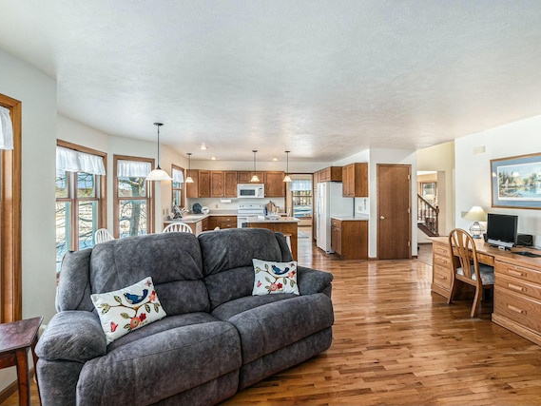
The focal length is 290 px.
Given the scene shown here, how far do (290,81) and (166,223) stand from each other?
419 centimetres

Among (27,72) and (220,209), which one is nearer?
(27,72)

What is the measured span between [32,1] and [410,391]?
3.45 meters

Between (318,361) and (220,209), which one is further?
(220,209)

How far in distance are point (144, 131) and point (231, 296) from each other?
3321mm

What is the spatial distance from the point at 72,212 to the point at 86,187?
502mm

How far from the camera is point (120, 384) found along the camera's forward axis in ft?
5.42

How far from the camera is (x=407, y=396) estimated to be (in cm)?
202

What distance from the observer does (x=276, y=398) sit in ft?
6.72

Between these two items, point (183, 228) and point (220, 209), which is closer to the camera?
point (183, 228)

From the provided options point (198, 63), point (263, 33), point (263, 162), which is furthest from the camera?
point (263, 162)

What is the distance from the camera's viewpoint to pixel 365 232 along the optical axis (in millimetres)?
6307

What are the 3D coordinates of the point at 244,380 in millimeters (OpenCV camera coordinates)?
(-184, 1305, 2108)

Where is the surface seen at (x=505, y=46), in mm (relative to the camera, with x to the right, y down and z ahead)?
(1669, -1113, 1956)

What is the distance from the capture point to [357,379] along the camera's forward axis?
7.30ft

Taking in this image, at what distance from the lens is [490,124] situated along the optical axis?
13.0 ft

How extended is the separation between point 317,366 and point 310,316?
434 millimetres

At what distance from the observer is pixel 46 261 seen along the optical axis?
2.60 metres

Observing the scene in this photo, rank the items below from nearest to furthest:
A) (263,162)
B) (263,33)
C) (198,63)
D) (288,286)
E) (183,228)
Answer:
(263,33), (198,63), (288,286), (183,228), (263,162)

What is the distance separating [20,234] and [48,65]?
138 cm

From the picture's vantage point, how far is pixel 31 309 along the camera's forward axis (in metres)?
2.45

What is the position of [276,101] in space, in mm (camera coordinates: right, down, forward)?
(71, -1136, 3193)

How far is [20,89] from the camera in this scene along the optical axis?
234cm
